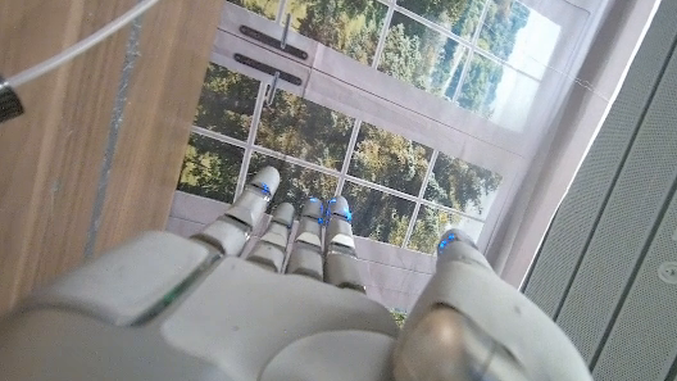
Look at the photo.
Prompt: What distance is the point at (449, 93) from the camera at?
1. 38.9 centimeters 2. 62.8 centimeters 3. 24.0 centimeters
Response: 2. 62.8 centimeters

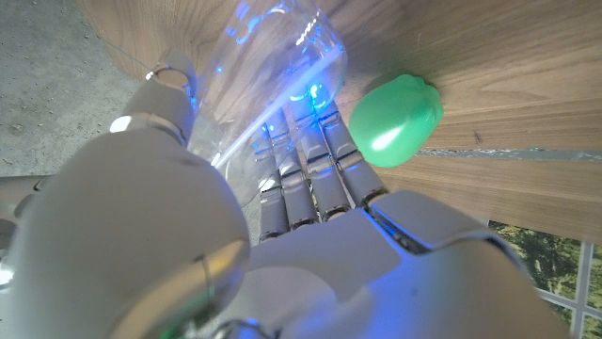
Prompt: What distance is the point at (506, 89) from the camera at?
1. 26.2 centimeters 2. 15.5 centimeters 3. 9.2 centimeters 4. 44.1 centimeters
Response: 2. 15.5 centimeters

